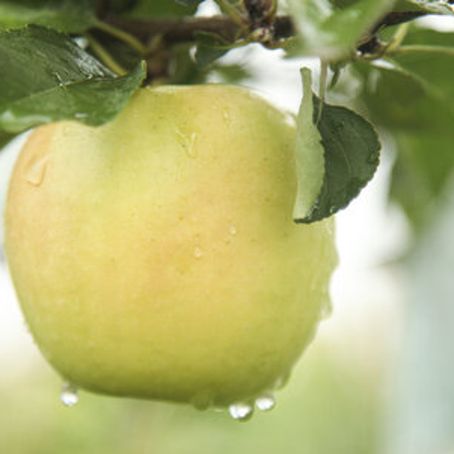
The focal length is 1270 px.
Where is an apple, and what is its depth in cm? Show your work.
Pixel: (168, 248)
Edge pixels: (41, 127), (288, 368)
Size in pixels = sqrt((288 - 41)^2 + (368 - 127)^2) = 345 px
Real size ≈ 7.9 cm
Depth = focal length * real size / size in pixels = 1270 * 7.9 / 345 = 29.1 cm
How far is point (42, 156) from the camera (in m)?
0.30
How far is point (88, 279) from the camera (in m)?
0.29
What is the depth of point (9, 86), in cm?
24.9
